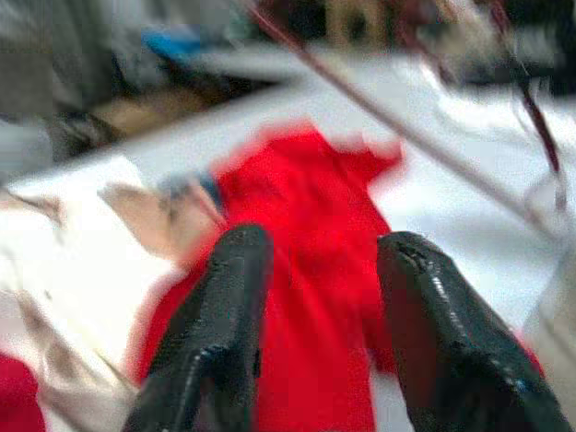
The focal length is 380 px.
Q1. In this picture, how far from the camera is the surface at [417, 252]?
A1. about 7.9 cm

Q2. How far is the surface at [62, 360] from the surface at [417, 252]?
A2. about 20.9 cm

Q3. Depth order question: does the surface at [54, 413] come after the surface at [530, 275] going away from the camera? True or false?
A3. false

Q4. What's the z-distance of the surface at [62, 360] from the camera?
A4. about 20.5 cm

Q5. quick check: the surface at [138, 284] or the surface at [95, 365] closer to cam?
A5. the surface at [95, 365]

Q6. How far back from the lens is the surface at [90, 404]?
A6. about 19.9 cm

